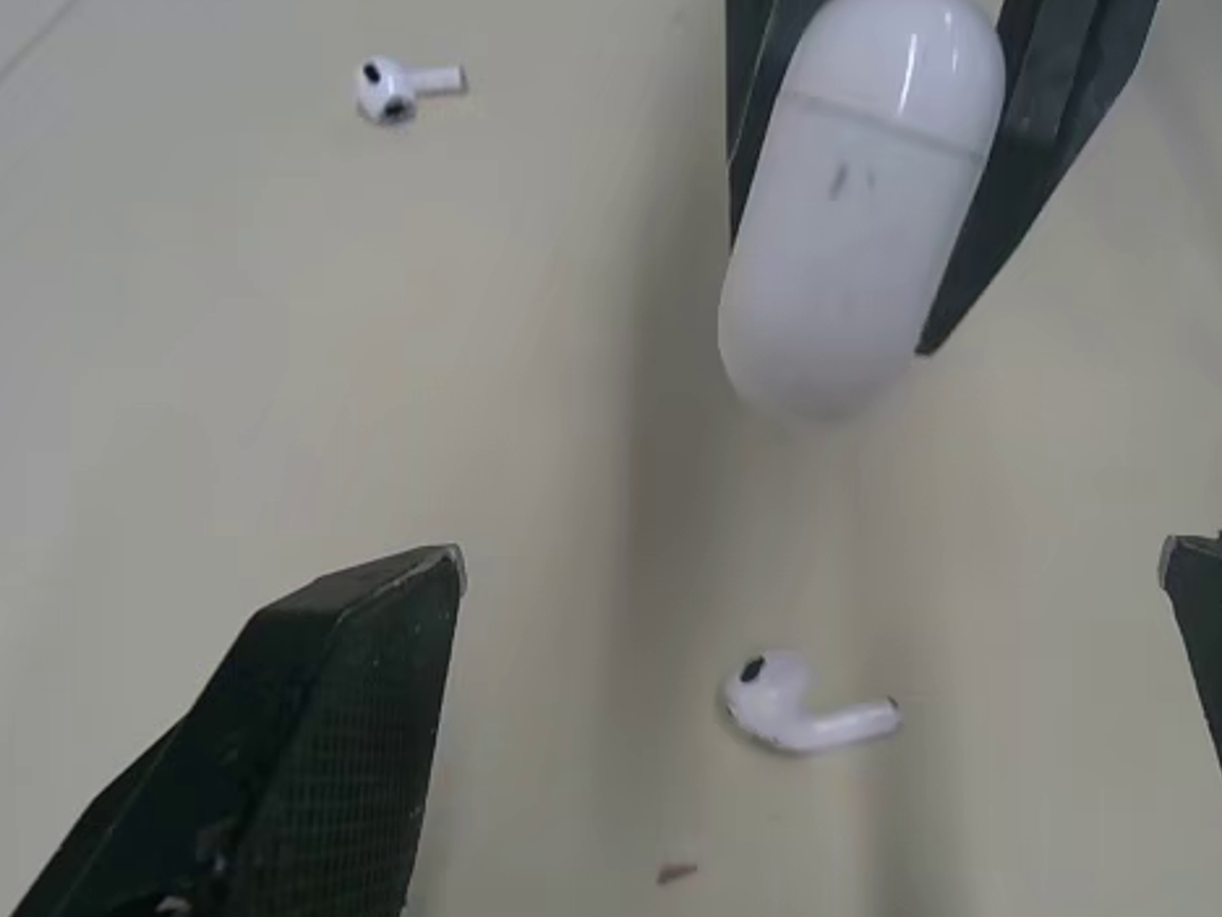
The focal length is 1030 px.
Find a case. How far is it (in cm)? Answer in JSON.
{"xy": [860, 178], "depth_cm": 8.8}
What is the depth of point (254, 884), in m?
0.060
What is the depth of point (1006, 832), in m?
0.170
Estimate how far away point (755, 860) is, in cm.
16.7
